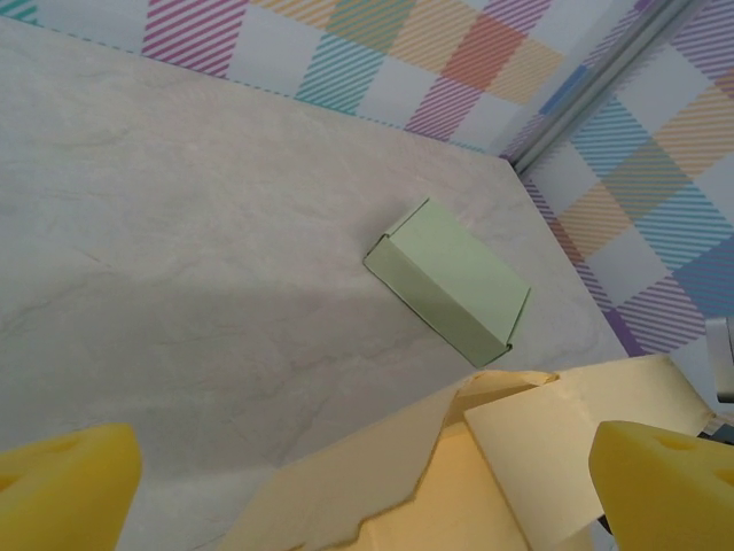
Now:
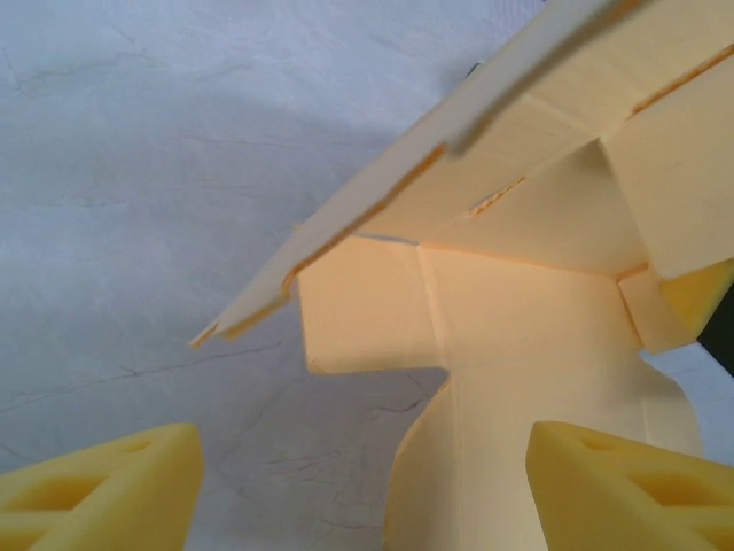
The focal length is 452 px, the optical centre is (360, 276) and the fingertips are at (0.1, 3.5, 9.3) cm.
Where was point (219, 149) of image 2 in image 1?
[180, 350]
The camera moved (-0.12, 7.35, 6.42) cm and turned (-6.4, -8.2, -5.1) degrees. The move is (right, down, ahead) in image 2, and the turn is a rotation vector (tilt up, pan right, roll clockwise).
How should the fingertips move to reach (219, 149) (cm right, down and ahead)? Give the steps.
Same point in image 1: (180, 350)
Lens distortion: small
With the camera's turn undone = (180, 350) rotated by (6.4, 8.2, 5.1) degrees = (249, 284)
Parallax in y = 284 − 149 = 135 px
Pixels from centre = 284 − 276 = 8 px
Depth = (focal length × move down − pixels from centre × move ahead) / parallax = (452 × 7.35 − 8 × 6.42) / 135 = (3322.2 − 51.36) / 135 = 3270.84 / 135 = 24.2 cm
Right of the camera = (x − centre x) × depth / focal length = (219 − 360) × 24.2 / 452 = -7.5 cm
Down from the camera = (y − centre y) × depth / focal length = (149 − 276) × 24.2 / 452 = -6.8 cm
From the fingertips = (right, down, depth) − fingertips = (-7.5, -6.8, 24.2) − (0.1, 3.5, 9.3) = (-7.6, -10.3, 14.9) cm
Between the fingers? no
